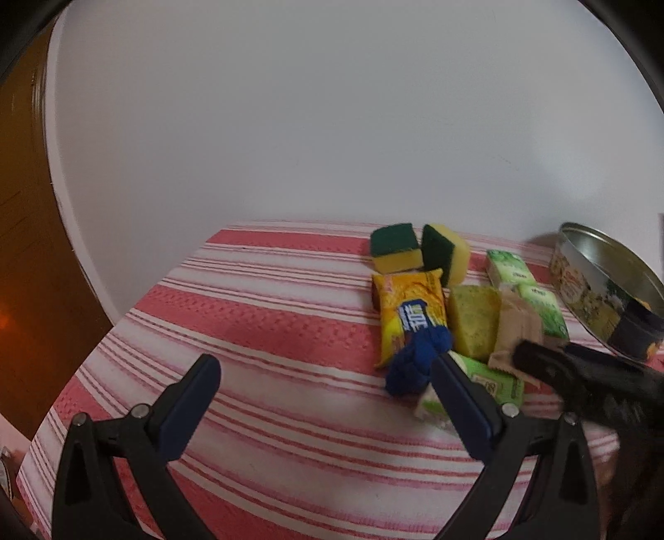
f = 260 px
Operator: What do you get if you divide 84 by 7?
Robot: 84 divided by 7 is 12.
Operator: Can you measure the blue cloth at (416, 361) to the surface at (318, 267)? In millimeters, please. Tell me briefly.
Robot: Around 172 millimeters.
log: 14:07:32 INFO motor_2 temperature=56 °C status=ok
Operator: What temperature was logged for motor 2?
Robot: 56 °C
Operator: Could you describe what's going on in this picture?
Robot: A dark two-fingered gripper reaches over a flat surface with a group of small household items on it. Among them are sponges, a yellow packet, a crumpled blue item and some small green and white packages, with a round tin at the right. A plain pale wall stands behind them.
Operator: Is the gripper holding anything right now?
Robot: No, it looks open and empty.
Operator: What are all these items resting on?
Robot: They are on a surface covered with a red and white striped cloth.
